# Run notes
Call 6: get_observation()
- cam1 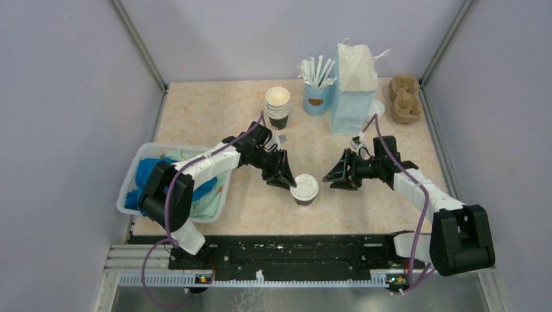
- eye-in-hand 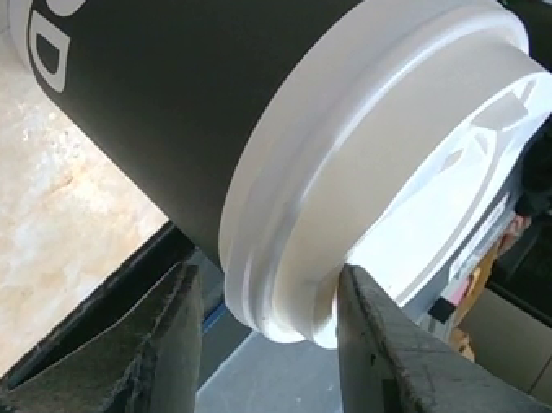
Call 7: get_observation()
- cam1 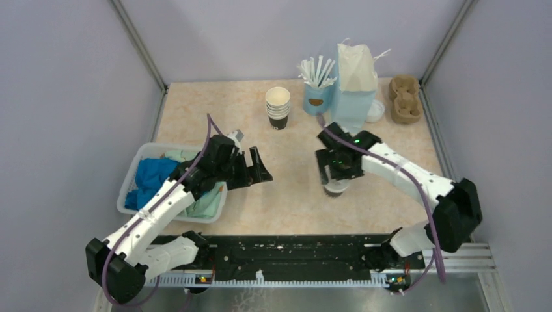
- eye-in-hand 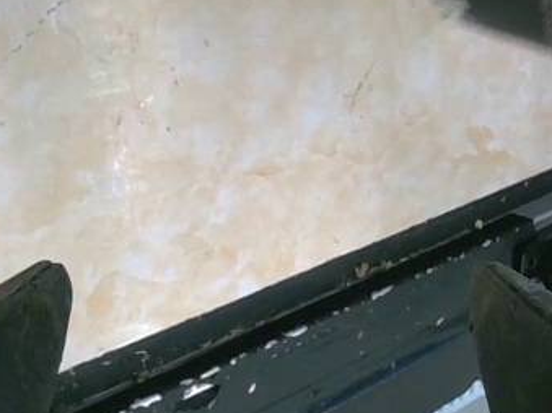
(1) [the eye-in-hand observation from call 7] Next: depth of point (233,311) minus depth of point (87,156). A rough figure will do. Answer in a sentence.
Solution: The difference in camera distance, point (233,311) minus point (87,156), is 8 centimetres.
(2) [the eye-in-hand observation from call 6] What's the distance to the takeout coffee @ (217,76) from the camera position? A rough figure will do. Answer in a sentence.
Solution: The takeout coffee @ (217,76) sits 14 centimetres from the camera.
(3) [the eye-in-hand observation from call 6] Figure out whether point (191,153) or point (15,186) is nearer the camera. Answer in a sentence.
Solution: Between point (191,153) and point (15,186), the nearer to the camera turns out to be point (191,153).
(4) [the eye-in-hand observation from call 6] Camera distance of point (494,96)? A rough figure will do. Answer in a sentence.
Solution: Relative to the camera, point (494,96) sits at a depth of 13 centimetres.
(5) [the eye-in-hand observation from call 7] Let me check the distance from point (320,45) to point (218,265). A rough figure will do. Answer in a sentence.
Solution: The direct distance between point (320,45) and point (218,265) works out to 12 centimetres.
